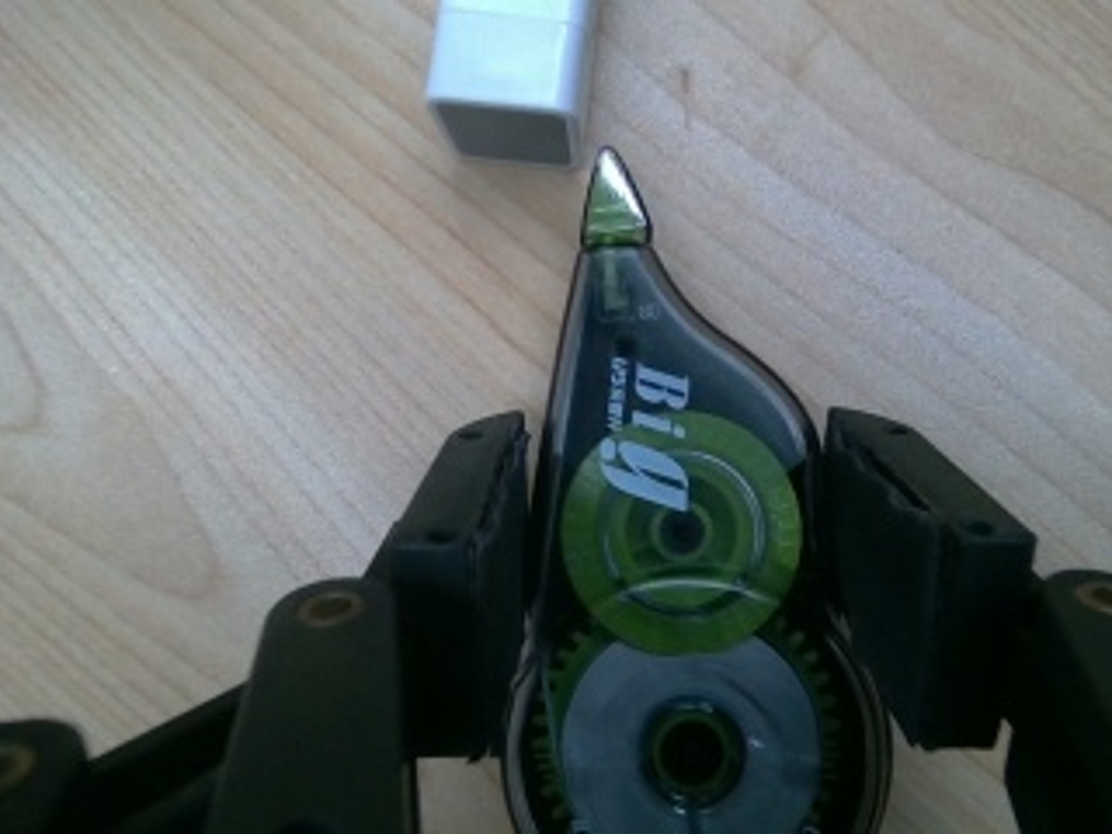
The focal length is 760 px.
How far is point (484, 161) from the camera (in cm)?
11.4
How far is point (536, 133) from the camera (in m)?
0.101
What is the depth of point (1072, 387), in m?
0.112
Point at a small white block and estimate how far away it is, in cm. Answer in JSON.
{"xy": [512, 71], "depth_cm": 9.4}
